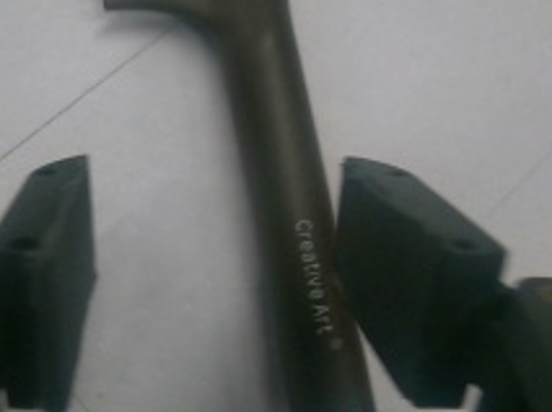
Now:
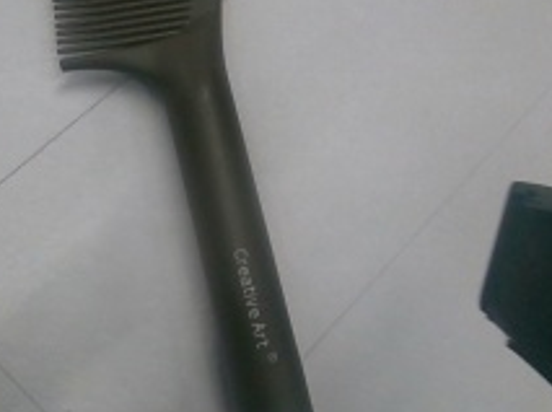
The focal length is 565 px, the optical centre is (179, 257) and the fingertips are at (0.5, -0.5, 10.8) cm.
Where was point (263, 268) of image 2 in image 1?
[327, 243]
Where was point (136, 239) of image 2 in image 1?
[180, 205]
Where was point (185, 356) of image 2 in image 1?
[230, 338]
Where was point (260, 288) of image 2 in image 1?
[324, 266]
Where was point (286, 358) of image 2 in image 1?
[351, 346]
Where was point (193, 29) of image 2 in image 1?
out of view
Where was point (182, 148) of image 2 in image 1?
[239, 104]
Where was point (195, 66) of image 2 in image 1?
[257, 10]
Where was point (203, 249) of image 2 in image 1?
[259, 219]
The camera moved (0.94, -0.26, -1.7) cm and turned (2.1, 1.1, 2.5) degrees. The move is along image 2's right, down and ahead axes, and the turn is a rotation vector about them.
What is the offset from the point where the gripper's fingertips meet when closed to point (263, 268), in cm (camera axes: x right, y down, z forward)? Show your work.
Same point in image 1: (327, 243)
Lens distortion: small
Corrected for the turn = (327, 243) rotated by (-2.1, -1.1, -2.5) degrees = (315, 258)
Shift in x = 315 - 263 = 52 px
Pixels from centre = 315 - 179 = 136 px
Depth = (focal length × move right - pixels from centre × move ahead) / shift = (565 × 0.94 - 136 × (-1.7)) / 52 = (531.1 - (-231.2)) / 52 = 762.3 / 52 = 14.7 cm
Right of the camera = (x - centre x) × depth / focal length = (263 - 179) × 14.7 / 565 = 2.2 cm
Down from the camera = (y - centre y) × depth / focal length = (268 - 257) × 14.7 / 565 = 0.3 cm
From the fingertips = (right, down, depth) - fingertips = (2.2, 0.3, 14.7) - (0.5, -0.5, 10.8) = (1.7, 0.8, 3.9) cm
Would closing now pinch that exact spot? no
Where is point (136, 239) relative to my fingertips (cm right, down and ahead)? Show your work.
Same point in image 1: (180, 205)
Lens distortion: small
Corrected for the turn = (180, 205) rotated by (-2.1, -1.1, -2.5) degrees = (167, 226)
Shift in x = 167 - 136 = 31 px
Pixels from centre = 167 - 179 = -12 px
Depth = (focal length × move right - pixels from centre × move ahead) / shift = (565 × 0.94 - (-12) × (-1.7)) / 31 = (531.1 - 20.4) / 31 = 510.7 / 31 = 16.5 cm
Right of the camera = (x - centre x) × depth / focal length = (136 - 179) × 16.5 / 565 = -1.3 cm
Down from the camera = (y - centre y) × depth / focal length = (239 - 257) × 16.5 / 565 = -0.5 cm
From the fingertips = (right, down, depth) - fingertips = (-1.3, -0.5, 16.5) - (0.5, -0.5, 10.8) = (-1.8, 0.0, 5.7) cm
Would closing now pinch that exact spot? no
